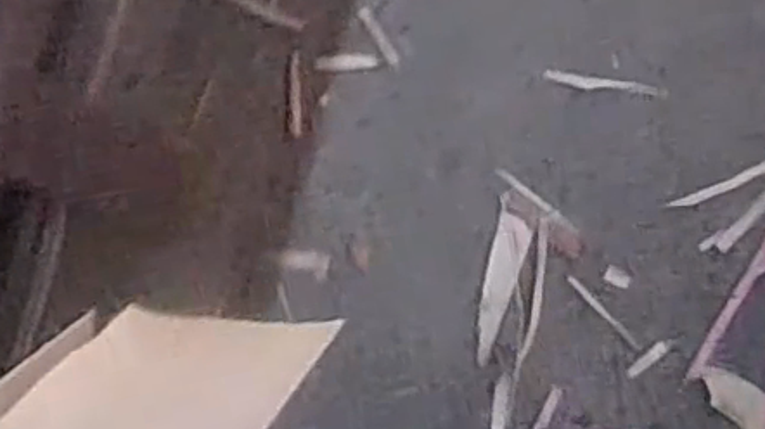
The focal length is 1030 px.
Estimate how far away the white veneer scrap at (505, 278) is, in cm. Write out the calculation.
Opposite edges: (510, 195), (476, 359)
Physical size ≈ 25.1 cm
Size in pixels = sqrt((510 - 476)^2 + (359 - 195)^2) = 167 px
Depth = focal length * physical size / size in pixels = 1030 * 25.1 / 167 = 154.8 cm
